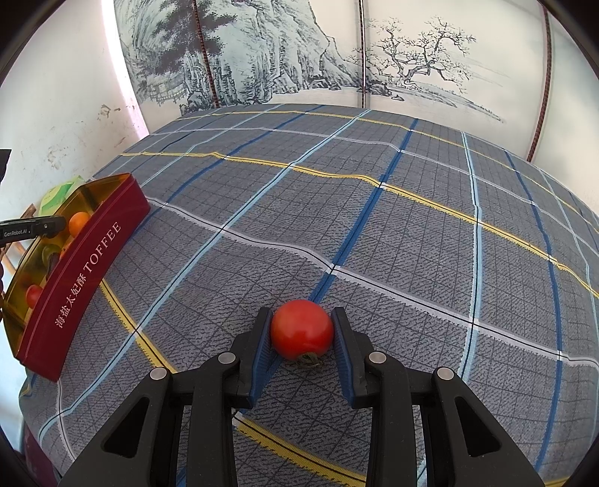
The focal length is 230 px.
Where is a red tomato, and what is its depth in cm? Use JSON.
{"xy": [301, 328], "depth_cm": 10.0}
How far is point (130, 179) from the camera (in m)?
0.188
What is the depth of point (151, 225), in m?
0.205
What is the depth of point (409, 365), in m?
0.105
